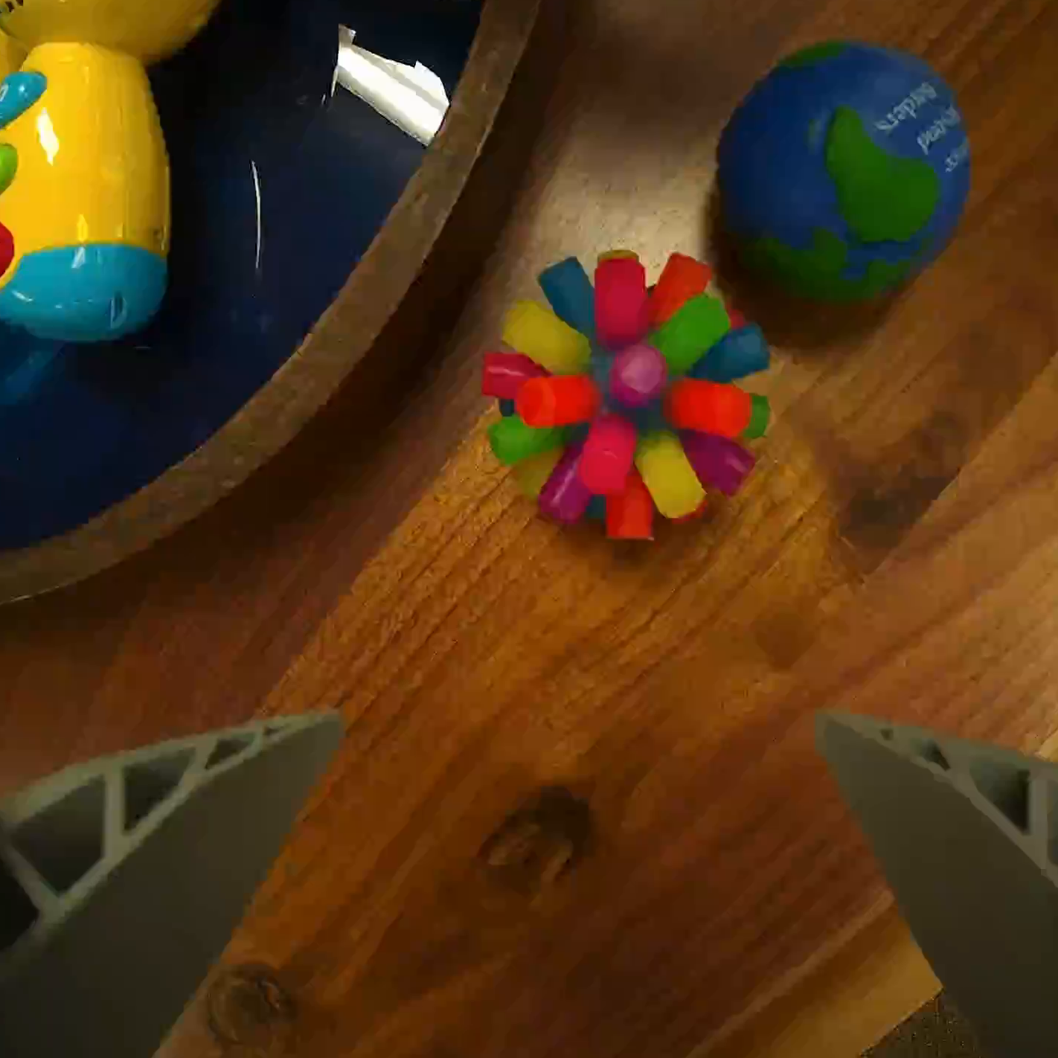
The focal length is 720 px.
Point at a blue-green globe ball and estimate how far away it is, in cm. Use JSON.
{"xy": [844, 152], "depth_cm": 15.2}
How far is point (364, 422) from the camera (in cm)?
23.1
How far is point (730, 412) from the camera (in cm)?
16.0
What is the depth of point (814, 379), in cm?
21.9
